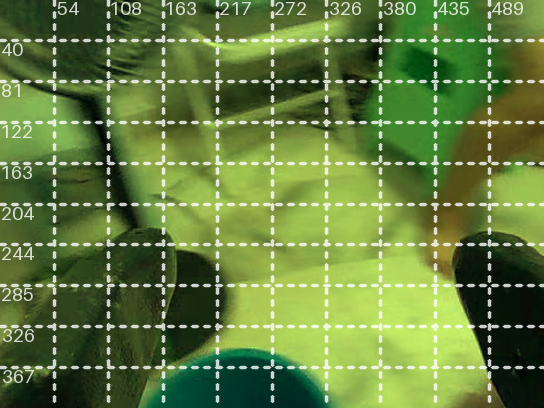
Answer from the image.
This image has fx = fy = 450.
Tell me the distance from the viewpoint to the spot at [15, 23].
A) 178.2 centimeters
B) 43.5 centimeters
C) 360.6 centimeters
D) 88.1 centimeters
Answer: B
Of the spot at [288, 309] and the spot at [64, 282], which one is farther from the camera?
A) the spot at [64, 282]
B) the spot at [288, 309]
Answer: B
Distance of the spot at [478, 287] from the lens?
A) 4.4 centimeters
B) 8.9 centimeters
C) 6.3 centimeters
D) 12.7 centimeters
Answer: B
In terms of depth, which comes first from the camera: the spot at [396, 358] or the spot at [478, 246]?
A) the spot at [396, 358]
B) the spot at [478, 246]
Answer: B
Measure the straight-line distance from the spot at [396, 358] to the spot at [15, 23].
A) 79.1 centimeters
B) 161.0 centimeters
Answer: A
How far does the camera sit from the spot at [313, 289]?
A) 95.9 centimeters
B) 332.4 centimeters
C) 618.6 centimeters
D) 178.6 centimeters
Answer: A
